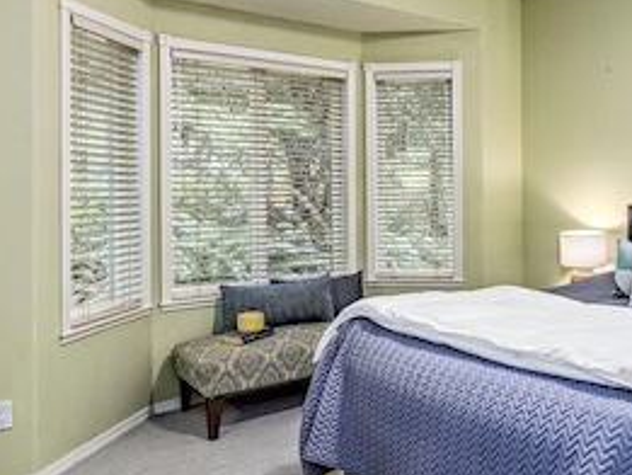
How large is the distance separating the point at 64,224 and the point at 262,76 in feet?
5.41

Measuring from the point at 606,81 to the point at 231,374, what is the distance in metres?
2.88

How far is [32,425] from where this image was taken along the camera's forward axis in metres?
3.19

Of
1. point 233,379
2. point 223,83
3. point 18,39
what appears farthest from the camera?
point 223,83

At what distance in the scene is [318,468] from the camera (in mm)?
2750

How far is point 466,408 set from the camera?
2.00m

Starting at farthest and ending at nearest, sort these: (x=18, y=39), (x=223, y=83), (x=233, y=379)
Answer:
1. (x=223, y=83)
2. (x=233, y=379)
3. (x=18, y=39)

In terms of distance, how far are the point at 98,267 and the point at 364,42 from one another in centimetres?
232

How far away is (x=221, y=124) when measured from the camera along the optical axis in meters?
4.27

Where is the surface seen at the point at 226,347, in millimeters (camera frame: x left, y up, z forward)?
(439, -570, 3742)

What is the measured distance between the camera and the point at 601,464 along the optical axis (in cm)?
156

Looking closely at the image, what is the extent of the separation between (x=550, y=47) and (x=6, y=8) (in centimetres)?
325

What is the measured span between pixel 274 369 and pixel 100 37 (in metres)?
1.96

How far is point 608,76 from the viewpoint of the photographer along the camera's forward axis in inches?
155

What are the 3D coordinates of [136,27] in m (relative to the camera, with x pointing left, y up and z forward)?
(0.96, 1.18, 3.84)

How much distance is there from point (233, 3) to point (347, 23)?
30.3 inches

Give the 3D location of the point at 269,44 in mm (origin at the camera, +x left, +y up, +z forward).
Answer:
(274, 1274, 4365)

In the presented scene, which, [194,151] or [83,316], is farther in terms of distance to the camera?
[194,151]

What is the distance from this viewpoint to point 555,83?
4.33 meters

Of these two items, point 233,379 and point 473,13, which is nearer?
point 233,379

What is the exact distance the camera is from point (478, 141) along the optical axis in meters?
4.46

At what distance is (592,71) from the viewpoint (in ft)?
13.3

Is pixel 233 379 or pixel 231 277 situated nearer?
pixel 233 379
